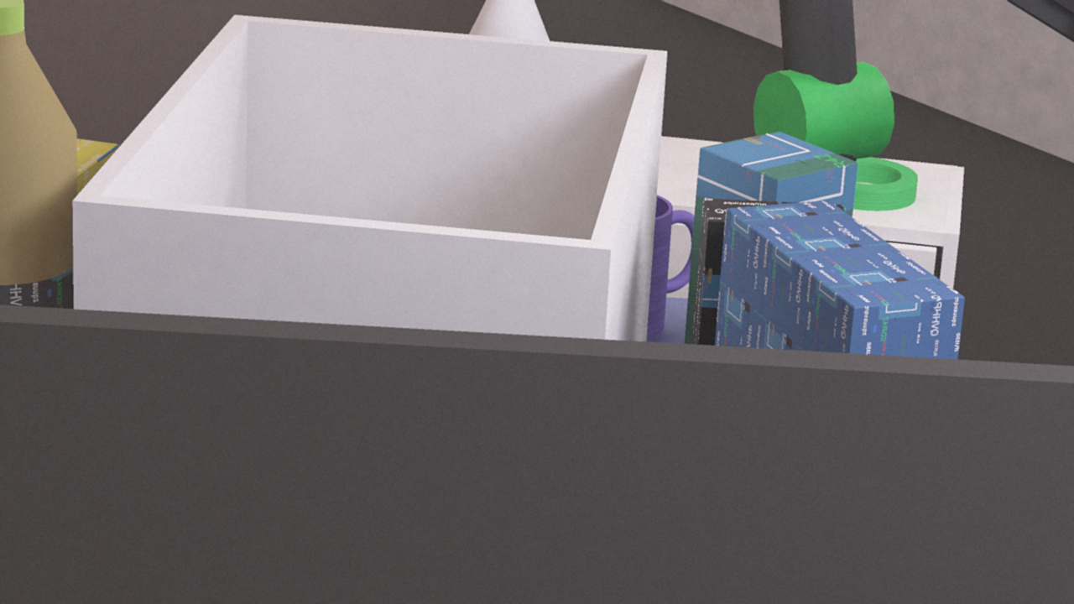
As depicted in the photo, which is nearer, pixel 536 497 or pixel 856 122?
pixel 536 497

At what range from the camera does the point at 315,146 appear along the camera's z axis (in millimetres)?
1886

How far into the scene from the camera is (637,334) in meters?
1.80

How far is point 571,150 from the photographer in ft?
6.12

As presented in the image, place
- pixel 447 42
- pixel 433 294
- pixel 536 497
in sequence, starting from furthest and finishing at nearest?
pixel 447 42
pixel 433 294
pixel 536 497

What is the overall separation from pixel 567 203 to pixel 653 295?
0.342 feet

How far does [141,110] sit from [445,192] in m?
3.47

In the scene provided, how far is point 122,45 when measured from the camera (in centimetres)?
568.0

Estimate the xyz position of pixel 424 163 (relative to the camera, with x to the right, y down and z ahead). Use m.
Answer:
(-0.078, -0.096, 1.881)

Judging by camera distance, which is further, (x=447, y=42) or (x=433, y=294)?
(x=447, y=42)

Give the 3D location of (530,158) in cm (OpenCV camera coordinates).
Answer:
(-0.4, -9.9, 187.0)

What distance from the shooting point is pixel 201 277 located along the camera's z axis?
1508 millimetres

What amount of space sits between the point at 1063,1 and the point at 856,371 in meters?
0.57

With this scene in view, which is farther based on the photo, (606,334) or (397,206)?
(397,206)

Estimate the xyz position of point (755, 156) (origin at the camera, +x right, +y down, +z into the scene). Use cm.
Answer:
(13.8, -9.2, 171.6)

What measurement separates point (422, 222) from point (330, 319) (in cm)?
39.6

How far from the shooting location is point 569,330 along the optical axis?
1493mm

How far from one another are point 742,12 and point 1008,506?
486.3 centimetres

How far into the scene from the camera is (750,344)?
1.57m

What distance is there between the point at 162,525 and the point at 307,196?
68.9 centimetres

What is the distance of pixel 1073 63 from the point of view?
522.8cm

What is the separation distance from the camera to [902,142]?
533.9cm

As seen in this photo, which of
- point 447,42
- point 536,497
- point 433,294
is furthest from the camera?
point 447,42
